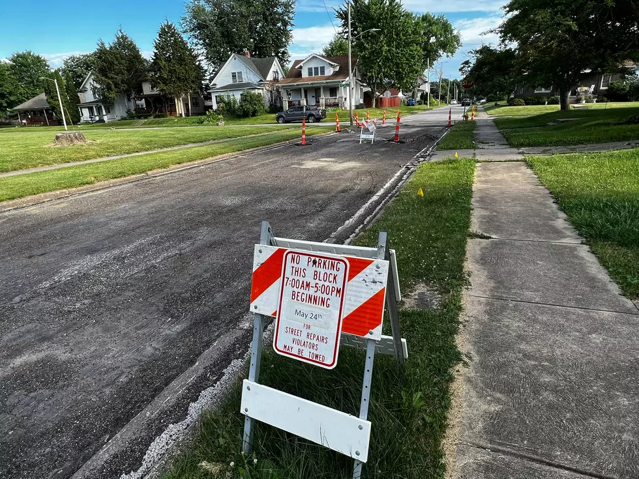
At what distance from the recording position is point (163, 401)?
270 centimetres

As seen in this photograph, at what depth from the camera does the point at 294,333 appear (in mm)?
2117

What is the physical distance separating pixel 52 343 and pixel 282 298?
2498 millimetres

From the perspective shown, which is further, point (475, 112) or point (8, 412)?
point (475, 112)

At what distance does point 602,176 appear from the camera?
7.94 meters

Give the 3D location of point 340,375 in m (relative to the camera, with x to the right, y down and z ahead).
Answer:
(0.14, 0.90, 2.61)

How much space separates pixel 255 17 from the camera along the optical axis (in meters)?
66.6

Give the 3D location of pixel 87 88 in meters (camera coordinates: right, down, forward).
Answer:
(-39.85, -25.82, 67.81)

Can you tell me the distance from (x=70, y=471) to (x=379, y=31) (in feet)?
181

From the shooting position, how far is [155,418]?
2549 mm

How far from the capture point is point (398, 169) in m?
11.5

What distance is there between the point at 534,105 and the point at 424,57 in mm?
30806

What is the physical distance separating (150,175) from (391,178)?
23.7 ft

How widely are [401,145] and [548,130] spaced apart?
7.59 meters

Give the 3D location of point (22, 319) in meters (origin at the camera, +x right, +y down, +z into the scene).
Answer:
(-2.88, 0.77, 3.84)

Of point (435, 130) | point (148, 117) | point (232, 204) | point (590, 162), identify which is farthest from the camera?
point (148, 117)

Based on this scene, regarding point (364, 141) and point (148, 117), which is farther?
point (148, 117)

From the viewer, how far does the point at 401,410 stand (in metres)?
2.37

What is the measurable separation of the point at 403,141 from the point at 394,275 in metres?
17.2

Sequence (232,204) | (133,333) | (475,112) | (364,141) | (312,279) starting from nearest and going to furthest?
(312,279)
(133,333)
(232,204)
(364,141)
(475,112)

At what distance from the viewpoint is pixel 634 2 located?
14.8 metres

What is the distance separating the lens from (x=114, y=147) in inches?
692

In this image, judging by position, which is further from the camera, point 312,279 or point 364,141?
point 364,141
